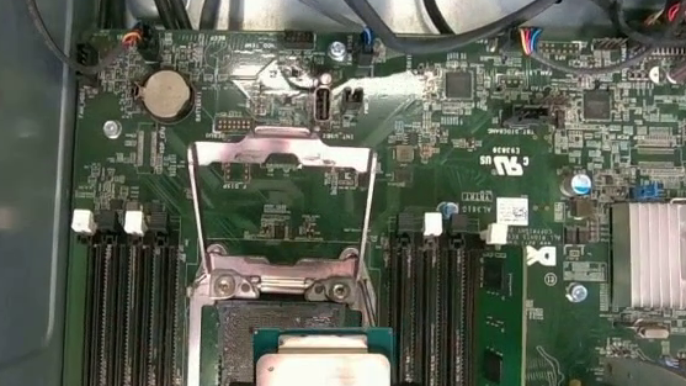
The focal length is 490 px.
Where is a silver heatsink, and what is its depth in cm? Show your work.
Pixel: (650, 233)
Edge pixels: (652, 204), (652, 308)
Span in pixels = 308 - 204 = 104 px
Real span ≈ 4.0 cm
Depth = focal length · real span / span in pixels = 490 · 4.0 / 104 = 18.8 cm
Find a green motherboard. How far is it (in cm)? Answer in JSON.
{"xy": [494, 301], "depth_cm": 18.1}
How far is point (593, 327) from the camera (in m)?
0.198
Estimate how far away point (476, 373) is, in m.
0.190
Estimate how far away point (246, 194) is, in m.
0.204
